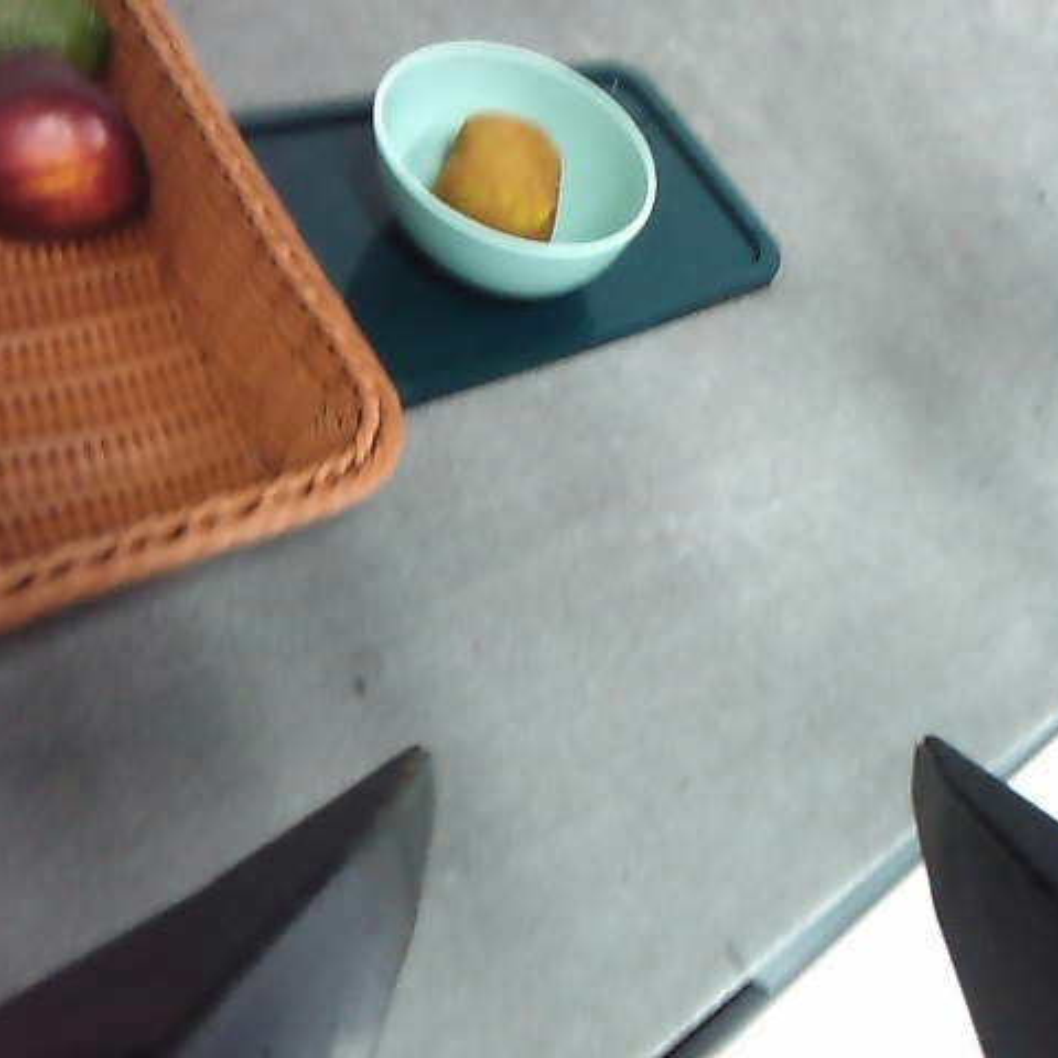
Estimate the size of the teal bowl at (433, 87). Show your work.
Actual size ≈ 12.3 cm
Opposite edges: (391, 66), (615, 258)
Size in pixels = √((615 - 391)² + (258 - 66)²) = 295 px
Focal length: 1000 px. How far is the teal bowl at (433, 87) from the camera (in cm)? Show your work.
Depth = focal length × actual size / size in pixels = 1000 × 12.3 / 295 = 41.7 cm
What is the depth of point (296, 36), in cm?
49.8
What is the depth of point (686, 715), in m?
0.386
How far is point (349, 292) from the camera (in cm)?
42.6
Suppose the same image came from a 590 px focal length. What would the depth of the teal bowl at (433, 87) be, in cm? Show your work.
Depth = focal length × actual size / size in pixels = 590 × 12.3 / 295 = 24.6 cm
